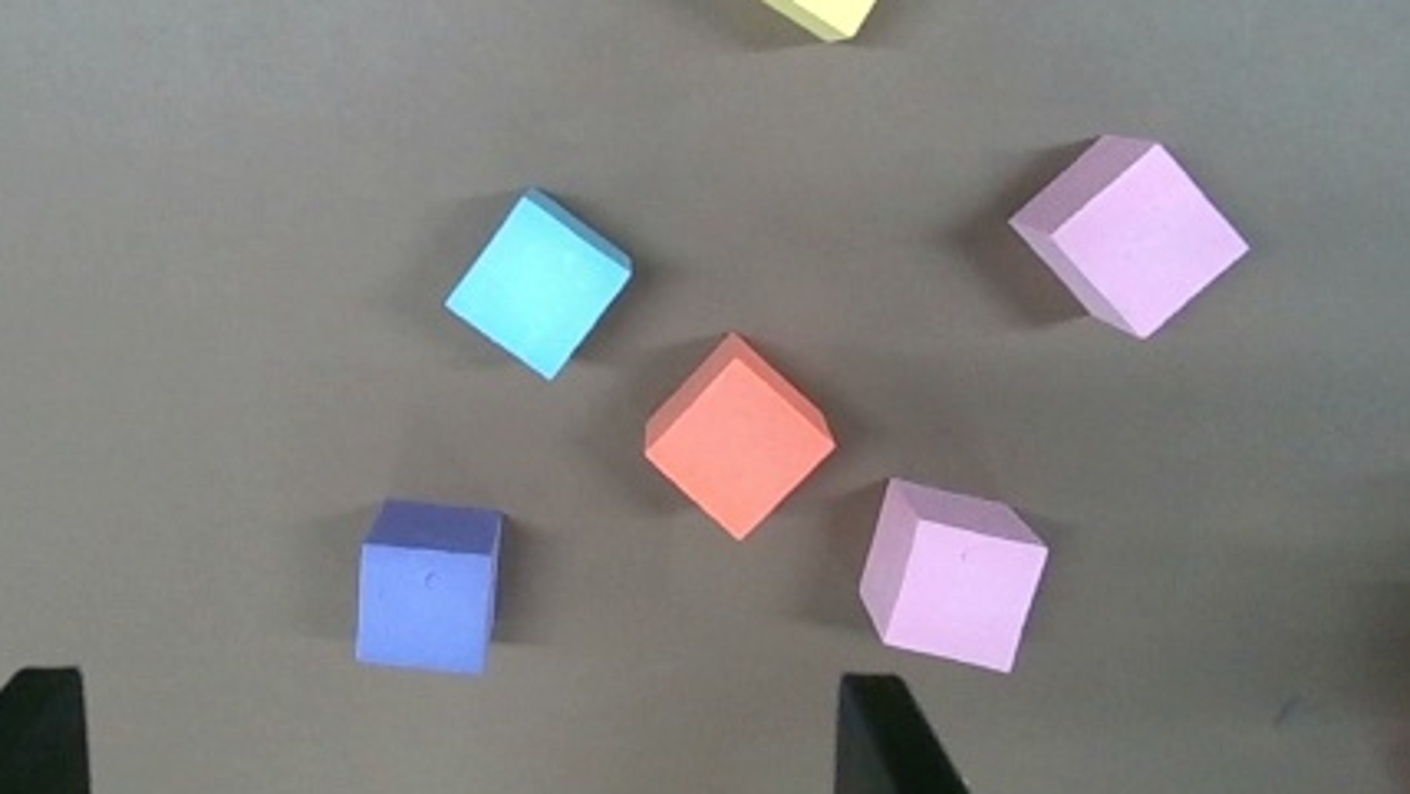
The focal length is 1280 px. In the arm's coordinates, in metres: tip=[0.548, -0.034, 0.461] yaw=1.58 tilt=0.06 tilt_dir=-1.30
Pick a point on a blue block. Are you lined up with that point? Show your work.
Blue block: at (548, 275)
Going straight down, the gripper lands at: (572, 309)
Offset right in the picture ~ -0.011 m
Offset up in the picture ~ 0.015 m
Picture right, in the arm's axes = (cos(yaw), sin(yaw)) = (cos(1.58), sin(1.58)) = (-0.009, 1.000)
Picture up, in the arm's axes = (-sin(yaw), cos(yaw)) = (-1.000, -0.009)
Move = offset right * picture right + offset up * picture up = -0.011 * (-0.009, 1.000) + 0.015 * (-1.000, -0.009) = (-0.015, -0.011) m
New position = tip + move = (0.548, -0.034) + (-0.015, -0.011) = (0.533, -0.045) m
Distance to move = sqrt((-0.015)**2 + (-0.011)**2) = 0.019 m
Lined up (within 0.02 m)? 0.019 < 0.02, so yes
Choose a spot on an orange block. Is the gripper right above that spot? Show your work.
Orange block: at (739, 439)
Going straight down, the gripper lands at: (572, 309)
Offset right in the picture ~ 0.073 m
Offset up in the picture ~ -0.060 m
Picture right, in the arm's axes = (cos(yaw), sin(yaw)) = (cos(1.58), sin(1.58)) = (-0.009, 1.000)
Picture up, in the arm's axes = (-sin(yaw), cos(yaw)) = (-1.000, -0.009)
Move = offset right * picture right + offset up * picture up = 0.073 * (-0.009, 1.000) + (-0.060) * (-1.000, -0.009) = (0.059, 0.074) m
New position = tip + move = (0.548, -0.034) + (0.059, 0.074) = (0.607, 0.040) m
Distance to move = sqrt(0.059**2 + 0.074**2) = 0.095 m
Lined up (within 0.02 m)? 0.095 >= 0.02, so no
